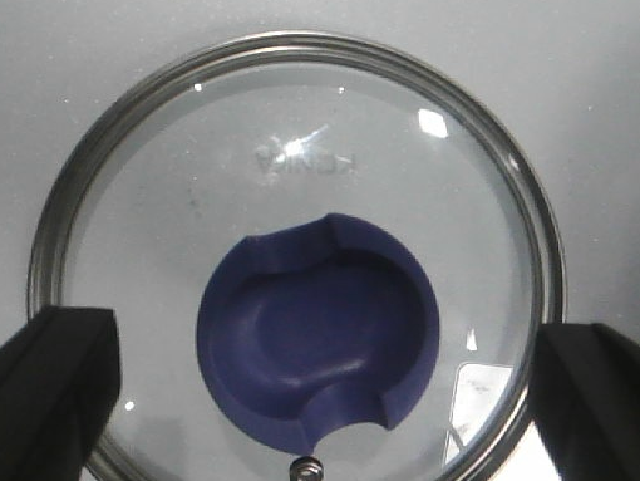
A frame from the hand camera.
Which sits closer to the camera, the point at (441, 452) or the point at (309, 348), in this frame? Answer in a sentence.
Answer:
From the camera's viewpoint, the closer of the point at (441, 452) and the point at (309, 348) is the point at (309, 348).
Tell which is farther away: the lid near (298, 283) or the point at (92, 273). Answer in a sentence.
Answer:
As for the lid near (298, 283) and the point at (92, 273), the farther away is the point at (92, 273).
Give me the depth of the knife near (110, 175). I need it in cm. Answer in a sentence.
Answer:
I don't see any knife in this image.
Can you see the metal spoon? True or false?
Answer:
false
